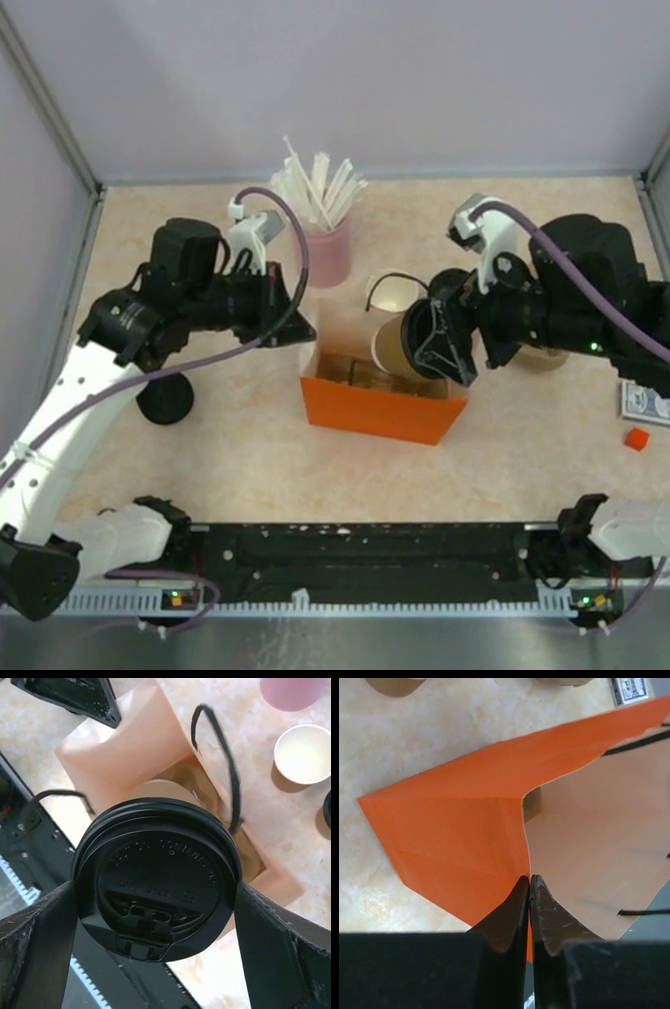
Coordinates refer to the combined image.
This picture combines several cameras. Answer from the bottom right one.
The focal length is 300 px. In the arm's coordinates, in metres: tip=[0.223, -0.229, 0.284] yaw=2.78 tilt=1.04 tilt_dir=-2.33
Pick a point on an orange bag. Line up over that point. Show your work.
Orange bag: pixel (460, 836)
Going straight down, the gripper lands at: (501, 878)
Offset right in the picture ≈ -0.020 m
Offset up in the picture ≈ 0.024 m
Picture right, in the arm's axes = (cos(yaw), sin(yaw)) = (cos(2.78), sin(2.78)) = (-0.935, 0.354)
Picture up, in the arm's axes = (-sin(yaw), cos(yaw)) = (-0.354, -0.935)
Move = offset right × picture right + offset up × picture up = -0.020 × (-0.935, 0.354) + 0.024 × (-0.354, -0.935) = (0.010, -0.030) m
Target = tip + move = (0.223, -0.229) + (0.010, -0.030) = (0.233, -0.259) m
Distance to move = √(0.010² + (-0.030)²) = 0.032 m
Lined up before moving (within 0.02 m)? 0.032 ≥ 0.02, so no
